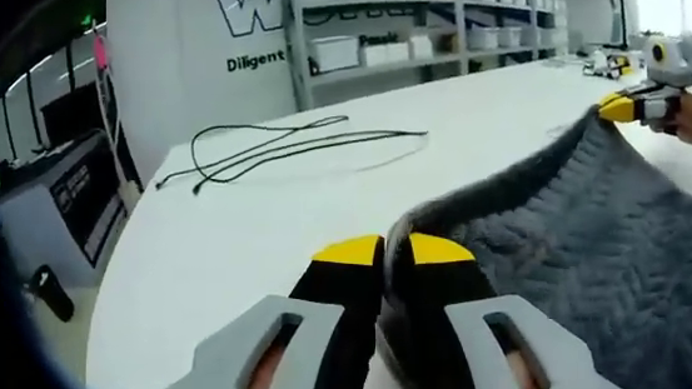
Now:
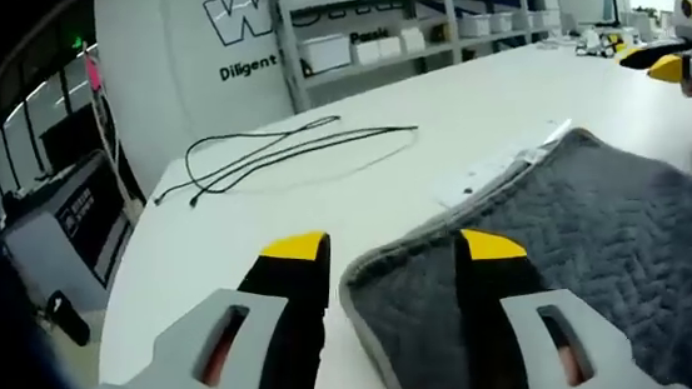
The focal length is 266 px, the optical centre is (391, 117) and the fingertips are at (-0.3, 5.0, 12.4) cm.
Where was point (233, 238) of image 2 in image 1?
[238, 228]
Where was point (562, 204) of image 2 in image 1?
[564, 213]
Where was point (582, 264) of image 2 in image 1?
[584, 271]
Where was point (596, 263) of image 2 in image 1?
[596, 271]
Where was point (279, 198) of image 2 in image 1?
[287, 192]
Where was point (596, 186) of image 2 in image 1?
[597, 198]
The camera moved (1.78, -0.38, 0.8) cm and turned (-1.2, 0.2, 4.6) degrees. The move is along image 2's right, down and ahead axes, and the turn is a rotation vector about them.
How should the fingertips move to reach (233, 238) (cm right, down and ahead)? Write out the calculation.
Match in image 1: (238, 228)
Lens distortion: too large to triangulate
Depth by eye ≈ 25.3 cm
Right of the camera ≈ -19.0 cm
Down from the camera ≈ 14.4 cm
Offset = (right, down, depth) - fingertips = (-19.0, 14.4, 25.3) - (-0.3, 5.0, 12.4) = (-18.7, 9.4, 12.9) cm
Between the fingers? no
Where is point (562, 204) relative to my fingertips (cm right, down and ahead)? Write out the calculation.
Match in image 1: (564, 213)
Lens distortion: too large to triangulate
Depth by eye ≈ 19.9 cm
Right of the camera ≈ 15.8 cm
Down from the camera ≈ 8.0 cm
Offset = (right, down, depth) - fingertips = (15.8, 8.0, 19.9) - (-0.3, 5.0, 12.4) = (16.1, 3.0, 7.5) cm
Between the fingers? no
